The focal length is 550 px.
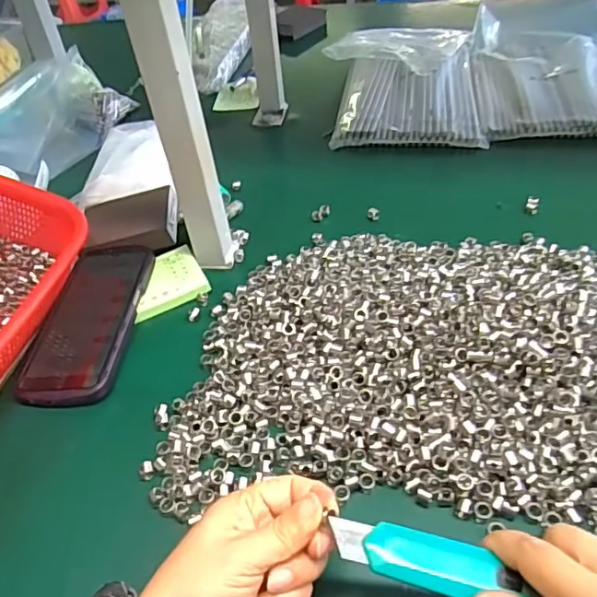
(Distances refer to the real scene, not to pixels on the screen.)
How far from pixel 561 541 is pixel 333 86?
2.326 ft

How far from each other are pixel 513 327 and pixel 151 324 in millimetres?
300

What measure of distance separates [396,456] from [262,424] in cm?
9.7

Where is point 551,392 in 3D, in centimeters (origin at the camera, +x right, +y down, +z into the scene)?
(17.1, 6.3, 37.3)

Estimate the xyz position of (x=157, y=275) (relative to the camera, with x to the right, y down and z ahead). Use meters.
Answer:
(-0.134, -0.021, 0.523)

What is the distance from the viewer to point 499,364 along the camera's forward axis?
1.274 ft

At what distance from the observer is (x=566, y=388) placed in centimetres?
37.5

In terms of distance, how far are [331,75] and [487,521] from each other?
69.6 centimetres

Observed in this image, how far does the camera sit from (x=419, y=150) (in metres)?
0.680

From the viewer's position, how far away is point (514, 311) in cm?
41.1

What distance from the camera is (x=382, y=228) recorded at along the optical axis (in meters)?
0.571

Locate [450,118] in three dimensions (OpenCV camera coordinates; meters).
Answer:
(0.190, -0.224, 0.688)

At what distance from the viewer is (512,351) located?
1.279 ft

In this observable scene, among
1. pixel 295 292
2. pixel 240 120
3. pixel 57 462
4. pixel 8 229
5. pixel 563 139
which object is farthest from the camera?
pixel 240 120

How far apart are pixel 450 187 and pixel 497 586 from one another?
0.447m

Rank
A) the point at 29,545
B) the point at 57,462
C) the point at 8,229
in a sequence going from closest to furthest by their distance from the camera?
1. the point at 29,545
2. the point at 57,462
3. the point at 8,229

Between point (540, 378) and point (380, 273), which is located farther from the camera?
point (380, 273)

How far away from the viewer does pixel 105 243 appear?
0.552 m

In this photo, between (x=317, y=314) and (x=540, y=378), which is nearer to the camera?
(x=540, y=378)

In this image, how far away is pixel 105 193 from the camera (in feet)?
1.974

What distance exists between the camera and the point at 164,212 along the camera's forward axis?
1.820 feet

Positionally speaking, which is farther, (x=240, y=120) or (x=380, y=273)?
(x=240, y=120)

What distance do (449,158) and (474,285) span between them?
275 mm
